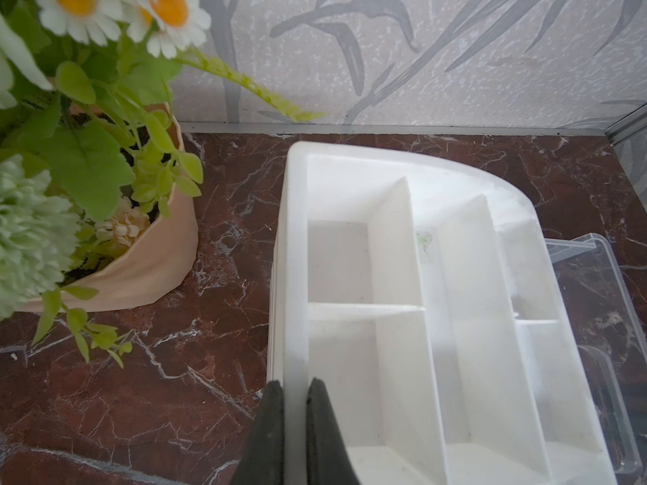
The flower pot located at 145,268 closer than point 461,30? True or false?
True
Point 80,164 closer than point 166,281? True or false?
True
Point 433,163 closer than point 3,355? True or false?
True
